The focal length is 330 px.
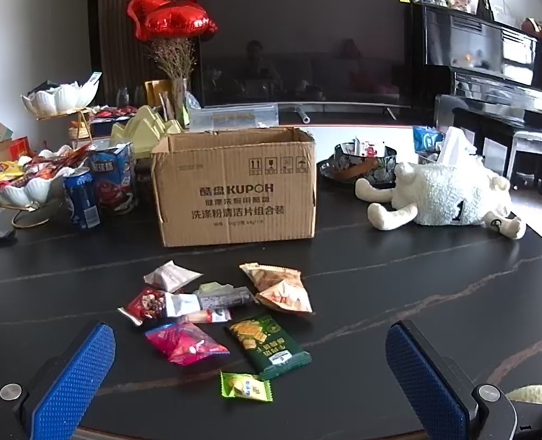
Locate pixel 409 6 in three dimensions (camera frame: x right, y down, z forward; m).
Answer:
(0.841, -1.261, 1.529)

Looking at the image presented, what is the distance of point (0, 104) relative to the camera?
1.892 metres

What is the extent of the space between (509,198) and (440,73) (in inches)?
47.71

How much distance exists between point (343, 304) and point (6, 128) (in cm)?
267.4

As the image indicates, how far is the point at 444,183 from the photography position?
1.686 feet

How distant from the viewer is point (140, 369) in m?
0.287

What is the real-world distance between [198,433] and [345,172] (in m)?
0.587

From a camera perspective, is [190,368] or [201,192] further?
[201,192]

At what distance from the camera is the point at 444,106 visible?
61.45 inches

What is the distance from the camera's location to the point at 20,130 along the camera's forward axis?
86.43 inches

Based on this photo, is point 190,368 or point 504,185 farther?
point 504,185

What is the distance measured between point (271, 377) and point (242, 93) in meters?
1.754

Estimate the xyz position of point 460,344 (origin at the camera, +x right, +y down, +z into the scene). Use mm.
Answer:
(211, 135, 302)

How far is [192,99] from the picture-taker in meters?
1.723

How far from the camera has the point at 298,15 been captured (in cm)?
158.1

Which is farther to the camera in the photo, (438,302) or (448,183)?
(448,183)

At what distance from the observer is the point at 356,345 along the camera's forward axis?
1.044 ft
